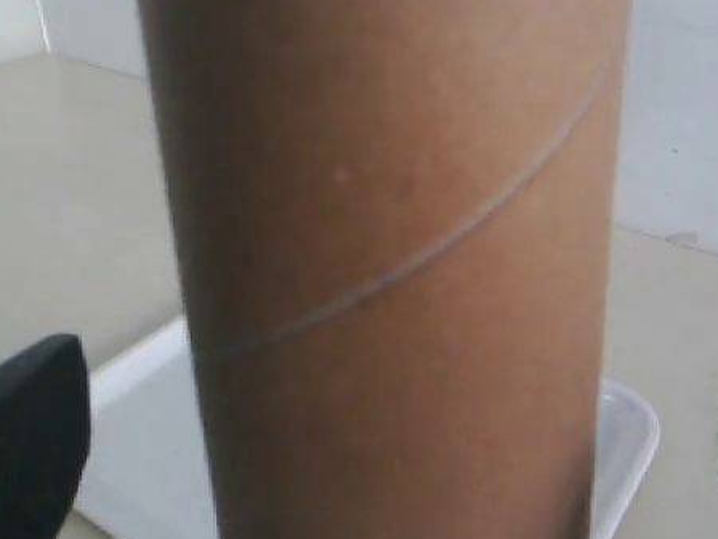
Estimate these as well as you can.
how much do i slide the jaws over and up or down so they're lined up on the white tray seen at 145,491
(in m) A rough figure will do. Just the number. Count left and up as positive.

(0.12, -0.18)

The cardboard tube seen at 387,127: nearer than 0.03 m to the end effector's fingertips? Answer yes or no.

No

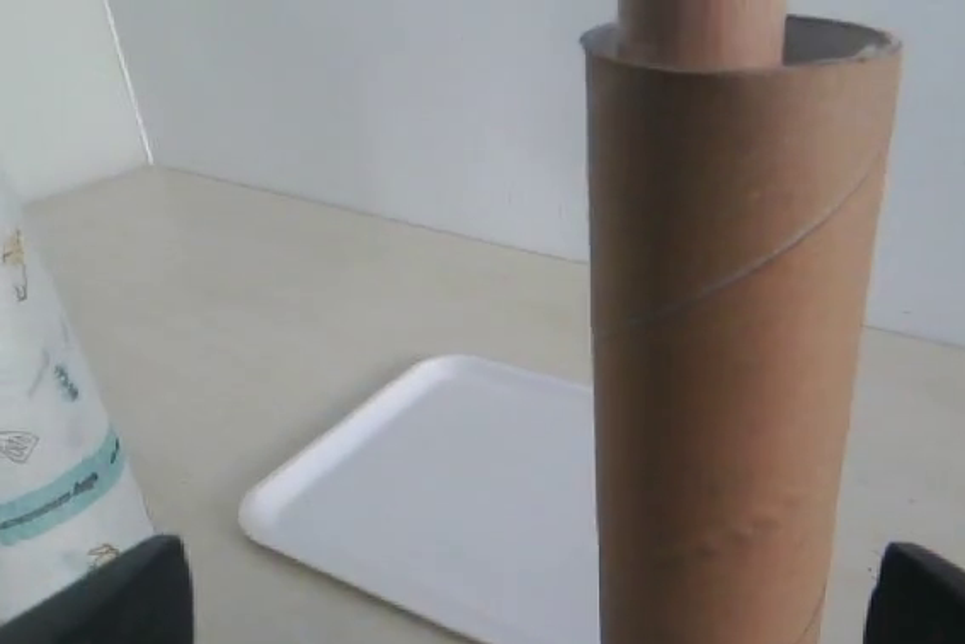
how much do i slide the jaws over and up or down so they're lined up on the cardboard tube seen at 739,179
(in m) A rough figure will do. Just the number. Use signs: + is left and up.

(-0.03, 0.05)

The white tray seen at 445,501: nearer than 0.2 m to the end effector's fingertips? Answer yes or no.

No

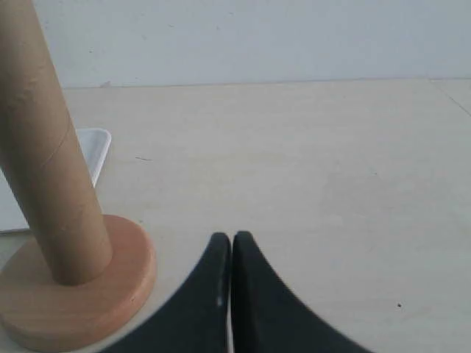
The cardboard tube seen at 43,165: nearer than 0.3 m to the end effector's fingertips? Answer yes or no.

Yes

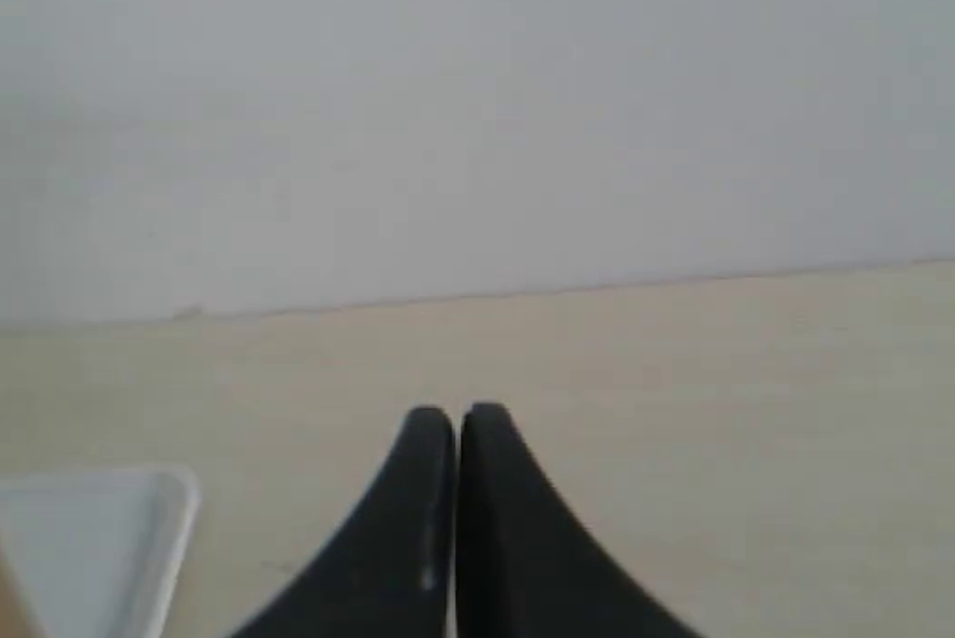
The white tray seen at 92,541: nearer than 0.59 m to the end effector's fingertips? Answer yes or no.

Yes

